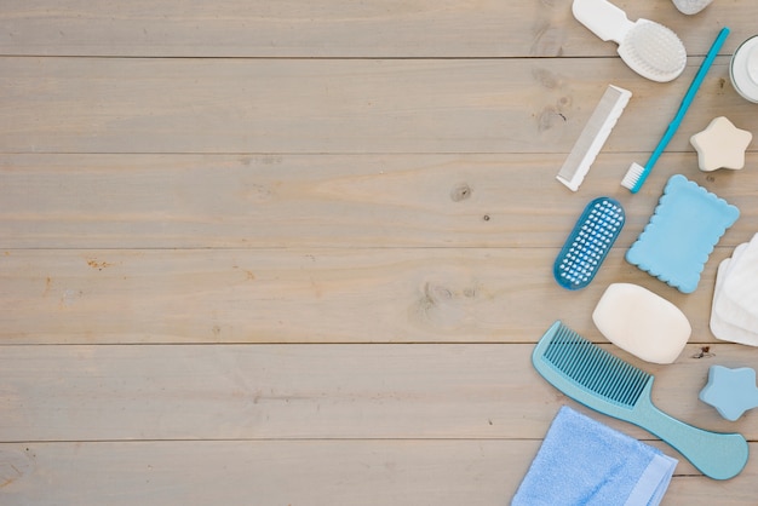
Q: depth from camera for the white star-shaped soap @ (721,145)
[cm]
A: 105.1
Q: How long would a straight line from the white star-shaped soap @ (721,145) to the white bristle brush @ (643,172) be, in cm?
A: 6.9
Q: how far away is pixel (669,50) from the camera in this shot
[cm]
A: 105.2
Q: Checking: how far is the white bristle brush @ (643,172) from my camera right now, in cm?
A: 105.8
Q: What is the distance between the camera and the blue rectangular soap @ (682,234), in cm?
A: 105.6
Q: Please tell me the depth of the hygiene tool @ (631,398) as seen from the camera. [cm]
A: 106.6
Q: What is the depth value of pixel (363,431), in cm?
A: 107.0
